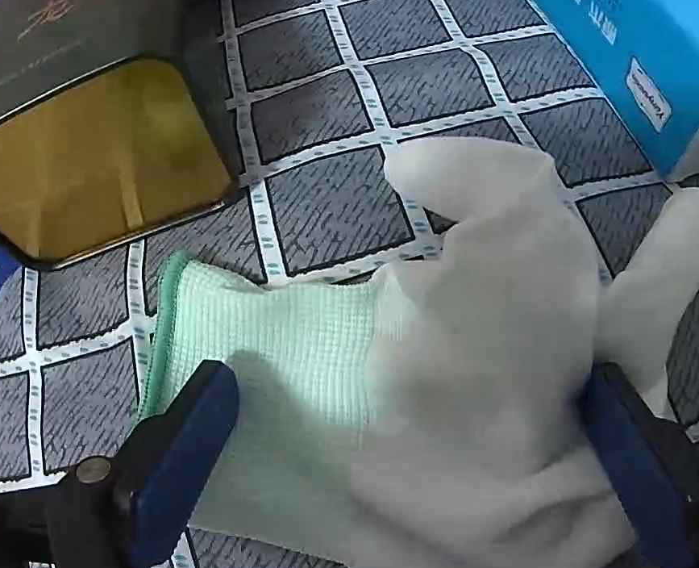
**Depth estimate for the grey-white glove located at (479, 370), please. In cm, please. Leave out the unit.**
9.6

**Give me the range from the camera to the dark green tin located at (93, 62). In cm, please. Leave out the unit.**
9.1

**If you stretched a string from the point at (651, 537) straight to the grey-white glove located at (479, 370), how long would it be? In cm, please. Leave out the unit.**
4.7

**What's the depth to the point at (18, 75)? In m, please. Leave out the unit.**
0.095

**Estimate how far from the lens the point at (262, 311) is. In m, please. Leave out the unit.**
0.124

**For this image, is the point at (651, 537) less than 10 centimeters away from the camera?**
Yes

